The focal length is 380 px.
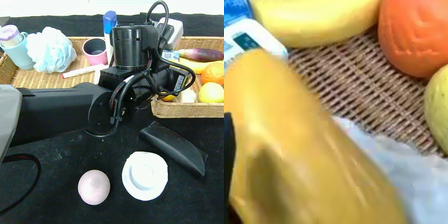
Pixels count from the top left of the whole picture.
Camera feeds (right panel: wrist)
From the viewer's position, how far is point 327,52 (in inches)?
11.56

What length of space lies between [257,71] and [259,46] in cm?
8.1

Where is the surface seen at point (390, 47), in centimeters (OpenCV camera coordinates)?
(3.7, -4.4, 26.6)

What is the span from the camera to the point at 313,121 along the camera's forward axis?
150 mm

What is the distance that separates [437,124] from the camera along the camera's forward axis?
23.8cm

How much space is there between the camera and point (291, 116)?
0.146 m

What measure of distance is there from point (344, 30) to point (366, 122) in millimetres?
70

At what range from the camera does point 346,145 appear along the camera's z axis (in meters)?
0.155

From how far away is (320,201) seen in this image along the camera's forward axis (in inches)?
5.36

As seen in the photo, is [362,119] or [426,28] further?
[362,119]

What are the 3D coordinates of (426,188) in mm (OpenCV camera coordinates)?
(46, 39, 195)

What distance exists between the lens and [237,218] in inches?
5.96

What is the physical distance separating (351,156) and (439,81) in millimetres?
108

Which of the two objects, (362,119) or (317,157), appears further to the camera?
(362,119)

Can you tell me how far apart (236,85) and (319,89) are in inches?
5.05

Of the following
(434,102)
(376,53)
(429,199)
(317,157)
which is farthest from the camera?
(376,53)

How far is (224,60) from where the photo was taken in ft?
0.709
